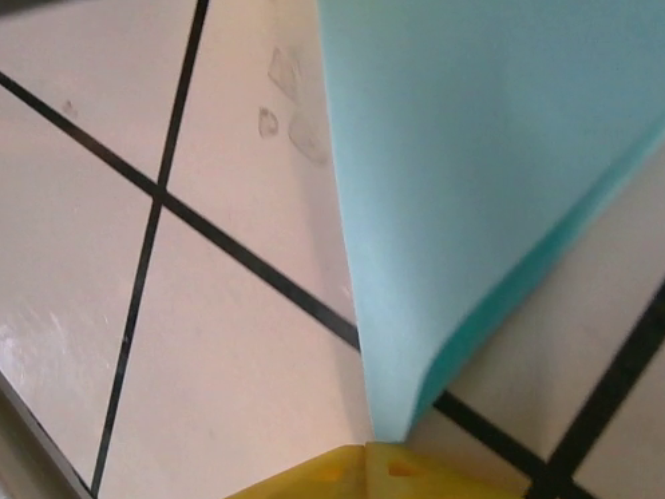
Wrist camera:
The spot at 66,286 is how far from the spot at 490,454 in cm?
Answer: 13.0 centimeters
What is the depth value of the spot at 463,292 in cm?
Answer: 7.9 centimeters
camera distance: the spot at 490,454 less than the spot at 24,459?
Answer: yes
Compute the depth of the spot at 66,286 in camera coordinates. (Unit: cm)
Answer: 15.6 centimeters
